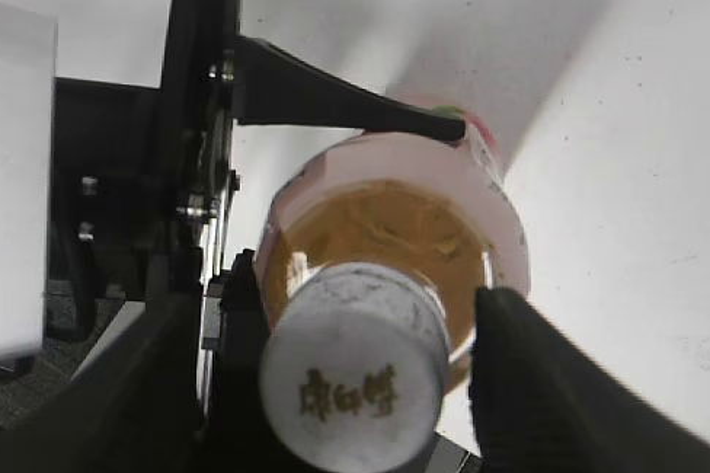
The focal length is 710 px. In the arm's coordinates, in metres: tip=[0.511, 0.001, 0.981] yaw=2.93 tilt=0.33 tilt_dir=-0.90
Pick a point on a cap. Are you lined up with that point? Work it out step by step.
Cap: at (354, 374)
Spot straight below the gripper: (336, 344)
Offset right in the picture: about 0.007 m
Offset up in the picture: about 0.002 m
Picture right, in the arm's axes = (cos(yaw), sin(yaw)) = (cos(2.93), sin(2.93)) = (-0.978, 0.210)
Picture up, in the arm's axes = (-sin(yaw), cos(yaw)) = (-0.210, -0.978)
Move = offset right * picture right + offset up * picture up = 0.007 * (-0.978, 0.210) + 0.002 * (-0.210, -0.978) = (-0.007, 0.000) m
Goal = tip + move = (0.511, 0.001) + (-0.007, 0.000) = (0.504, 0.001) m
Distance to move = sqrt((-0.007)^2 + 0.000^2) = 0.007 m
Lined up (within 0.02 m)? 0.007 < 0.02, so yes
